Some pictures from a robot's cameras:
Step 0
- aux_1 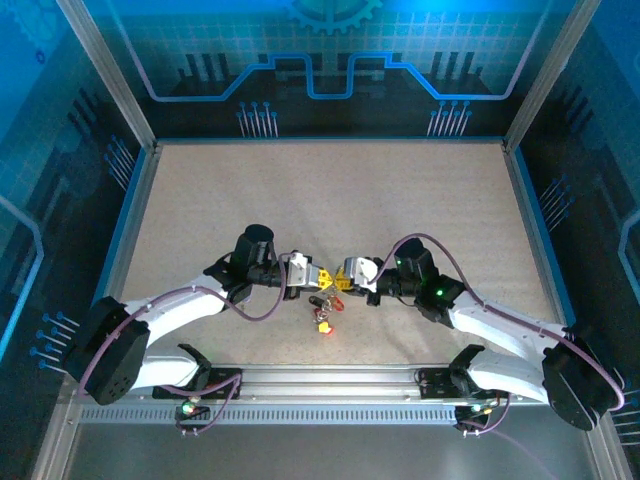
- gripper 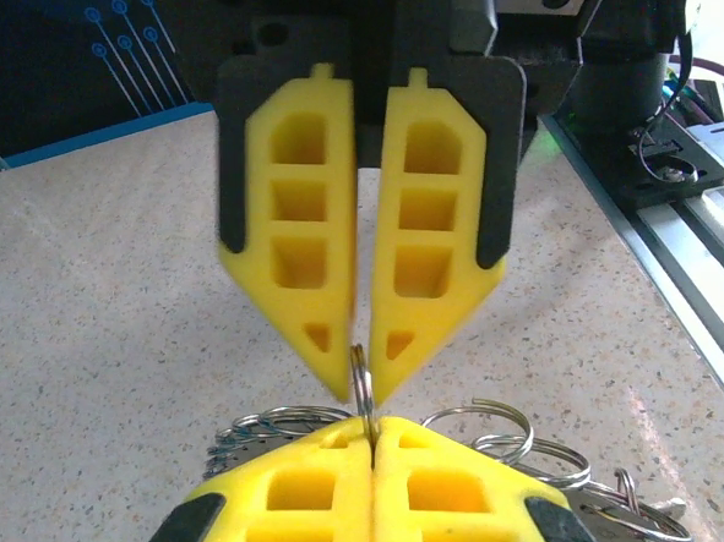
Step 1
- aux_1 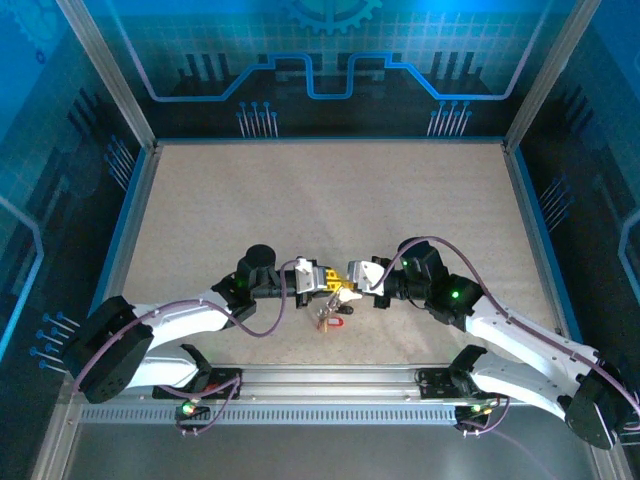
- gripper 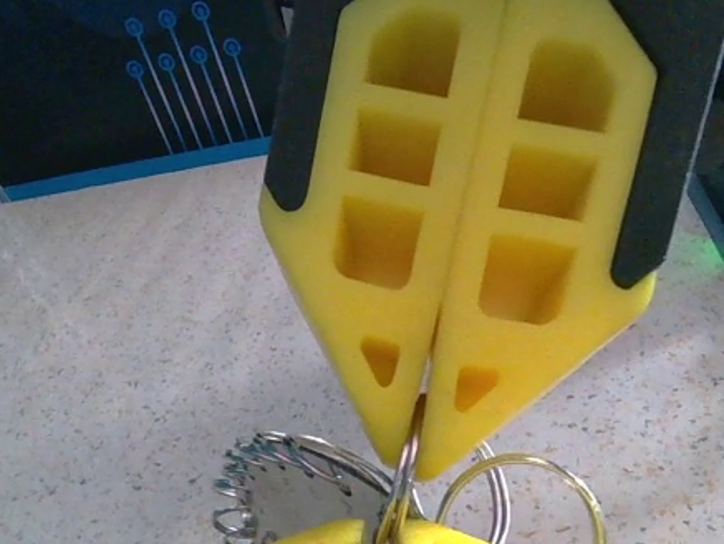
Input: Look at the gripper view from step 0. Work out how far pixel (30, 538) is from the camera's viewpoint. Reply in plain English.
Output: Estimated at 26.7 centimetres.
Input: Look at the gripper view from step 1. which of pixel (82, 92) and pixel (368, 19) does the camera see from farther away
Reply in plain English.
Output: Pixel (82, 92) is farther.
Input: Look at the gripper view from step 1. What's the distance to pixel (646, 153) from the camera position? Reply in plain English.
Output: Looks like 7.8 centimetres.
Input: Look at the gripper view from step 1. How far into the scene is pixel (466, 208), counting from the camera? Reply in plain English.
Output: It's 8.0 centimetres away.
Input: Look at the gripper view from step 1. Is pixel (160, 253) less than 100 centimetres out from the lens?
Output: yep
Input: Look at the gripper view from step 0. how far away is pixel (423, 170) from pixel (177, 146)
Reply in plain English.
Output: Approximately 53.7 centimetres.
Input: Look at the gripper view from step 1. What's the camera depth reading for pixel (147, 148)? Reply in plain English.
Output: Its depth is about 73.9 centimetres.
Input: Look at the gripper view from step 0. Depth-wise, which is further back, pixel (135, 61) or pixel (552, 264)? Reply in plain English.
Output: Pixel (135, 61), it's more distant.
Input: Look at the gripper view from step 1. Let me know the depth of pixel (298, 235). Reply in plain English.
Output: Looks like 8.4 centimetres.
